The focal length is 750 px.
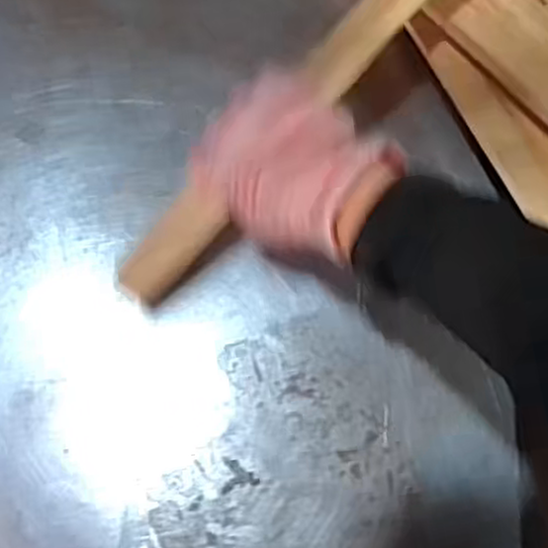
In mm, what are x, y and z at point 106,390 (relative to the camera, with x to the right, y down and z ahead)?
(-117, 80, 520)

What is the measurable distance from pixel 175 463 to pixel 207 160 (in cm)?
20.5

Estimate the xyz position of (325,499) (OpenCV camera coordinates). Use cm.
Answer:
(3.4, 15.0, 50.7)

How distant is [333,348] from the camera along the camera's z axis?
0.531m

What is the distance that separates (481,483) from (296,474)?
0.124 metres

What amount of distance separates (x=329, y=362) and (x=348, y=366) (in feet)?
0.044

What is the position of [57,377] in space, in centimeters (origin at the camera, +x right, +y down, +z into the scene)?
(-15.2, 7.2, 52.3)

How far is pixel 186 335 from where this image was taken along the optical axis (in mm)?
528

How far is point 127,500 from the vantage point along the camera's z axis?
1.642 ft

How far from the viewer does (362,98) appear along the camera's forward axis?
56.2 centimetres

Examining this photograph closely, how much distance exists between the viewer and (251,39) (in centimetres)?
58.2

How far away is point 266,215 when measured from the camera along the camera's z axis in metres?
0.438

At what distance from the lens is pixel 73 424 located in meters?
0.514

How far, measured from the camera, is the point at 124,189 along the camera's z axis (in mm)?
556

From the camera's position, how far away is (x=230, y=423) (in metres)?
0.516

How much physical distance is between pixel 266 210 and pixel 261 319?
11.9 cm

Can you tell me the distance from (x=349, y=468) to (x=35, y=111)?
13.77 inches
